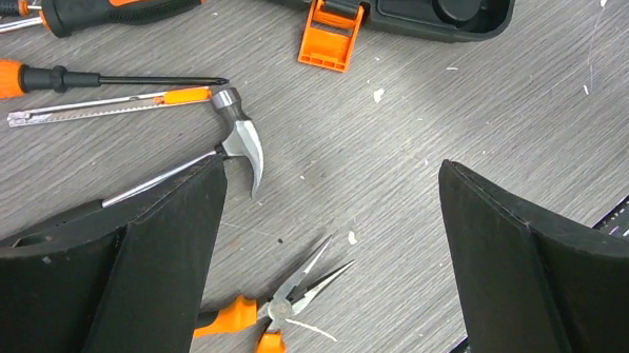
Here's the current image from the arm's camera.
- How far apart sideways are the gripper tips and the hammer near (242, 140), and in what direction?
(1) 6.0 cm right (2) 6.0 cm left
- (2) 6.0 cm left
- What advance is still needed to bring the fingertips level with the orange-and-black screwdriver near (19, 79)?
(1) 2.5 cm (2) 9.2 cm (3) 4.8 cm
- (2) 9.2 cm
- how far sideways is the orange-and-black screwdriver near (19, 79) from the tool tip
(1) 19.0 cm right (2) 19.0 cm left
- (2) 19.0 cm left
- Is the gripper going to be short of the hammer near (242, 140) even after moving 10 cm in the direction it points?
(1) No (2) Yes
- (1) No
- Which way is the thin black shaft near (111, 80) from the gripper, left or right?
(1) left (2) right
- (1) left
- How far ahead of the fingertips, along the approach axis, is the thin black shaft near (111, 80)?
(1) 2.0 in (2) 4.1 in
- (2) 4.1 in
